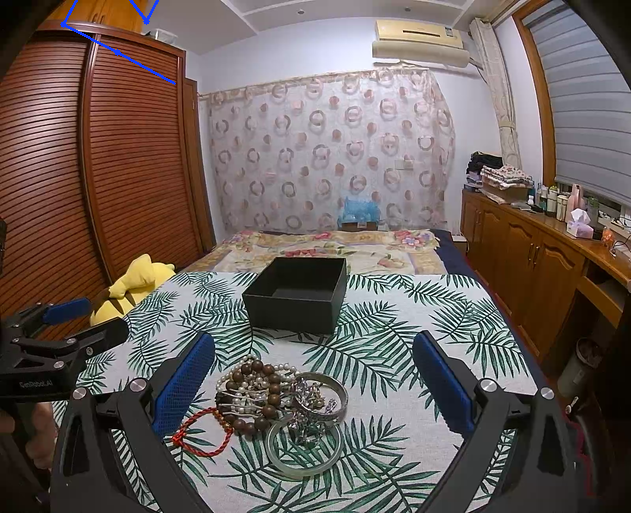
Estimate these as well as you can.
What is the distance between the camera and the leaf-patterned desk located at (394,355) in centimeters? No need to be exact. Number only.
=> 27
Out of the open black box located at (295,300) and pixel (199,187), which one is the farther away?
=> pixel (199,187)
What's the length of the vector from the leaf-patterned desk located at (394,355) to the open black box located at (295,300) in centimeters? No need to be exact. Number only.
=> 14
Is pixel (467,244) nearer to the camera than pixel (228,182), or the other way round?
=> pixel (467,244)
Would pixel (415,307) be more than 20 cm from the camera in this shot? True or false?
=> true
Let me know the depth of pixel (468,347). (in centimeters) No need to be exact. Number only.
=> 26
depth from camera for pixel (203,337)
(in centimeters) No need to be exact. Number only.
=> 10
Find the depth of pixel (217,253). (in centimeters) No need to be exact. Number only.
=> 134
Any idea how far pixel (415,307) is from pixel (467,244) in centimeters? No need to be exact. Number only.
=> 198
